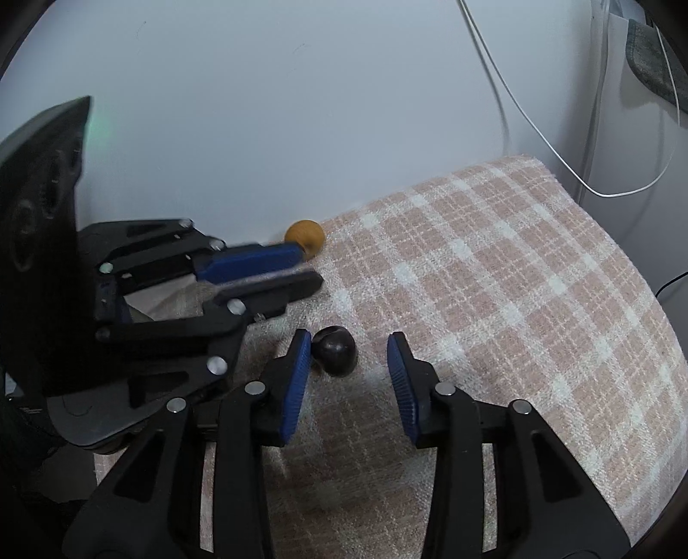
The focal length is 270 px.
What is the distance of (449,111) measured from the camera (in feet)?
0.516

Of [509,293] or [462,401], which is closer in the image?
[462,401]

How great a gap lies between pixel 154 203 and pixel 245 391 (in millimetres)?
144

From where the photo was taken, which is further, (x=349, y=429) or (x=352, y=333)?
(x=352, y=333)

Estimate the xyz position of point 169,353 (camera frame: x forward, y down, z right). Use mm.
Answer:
(77, 29, -64)

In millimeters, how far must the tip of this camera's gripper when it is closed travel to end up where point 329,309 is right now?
24

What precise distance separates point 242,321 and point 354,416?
0.064 metres

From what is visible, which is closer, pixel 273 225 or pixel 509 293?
pixel 509 293

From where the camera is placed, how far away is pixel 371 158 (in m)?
0.172

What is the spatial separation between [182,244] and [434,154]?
0.595 ft

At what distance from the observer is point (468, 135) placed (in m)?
0.177

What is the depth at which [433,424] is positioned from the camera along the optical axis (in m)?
0.064

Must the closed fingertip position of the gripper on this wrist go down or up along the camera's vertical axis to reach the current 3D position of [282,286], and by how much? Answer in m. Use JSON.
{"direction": "up", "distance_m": 0.030}

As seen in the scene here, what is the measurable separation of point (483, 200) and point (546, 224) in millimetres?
49

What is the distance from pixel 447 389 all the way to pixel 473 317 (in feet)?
0.182

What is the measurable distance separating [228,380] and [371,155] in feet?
0.524

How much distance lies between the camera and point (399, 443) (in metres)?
0.094

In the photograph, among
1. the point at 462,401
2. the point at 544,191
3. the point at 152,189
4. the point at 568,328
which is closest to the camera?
the point at 462,401

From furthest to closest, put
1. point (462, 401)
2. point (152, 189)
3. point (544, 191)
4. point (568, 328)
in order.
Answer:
point (544, 191) → point (152, 189) → point (568, 328) → point (462, 401)

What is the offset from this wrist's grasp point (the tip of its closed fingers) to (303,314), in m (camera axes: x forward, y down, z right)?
(0.016, -0.013, -0.025)

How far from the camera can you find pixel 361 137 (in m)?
0.158

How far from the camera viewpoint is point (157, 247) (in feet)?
0.341

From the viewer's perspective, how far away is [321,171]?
6.64 inches

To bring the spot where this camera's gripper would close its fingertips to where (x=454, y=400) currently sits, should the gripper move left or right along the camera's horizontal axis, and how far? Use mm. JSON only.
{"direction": "right", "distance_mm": 33}

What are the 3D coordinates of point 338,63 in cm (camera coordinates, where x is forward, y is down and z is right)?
(11.7, -11.9, -0.5)

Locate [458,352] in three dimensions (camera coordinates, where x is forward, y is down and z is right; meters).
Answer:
(0.112, 0.037, 0.052)

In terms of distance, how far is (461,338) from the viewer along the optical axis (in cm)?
11.6
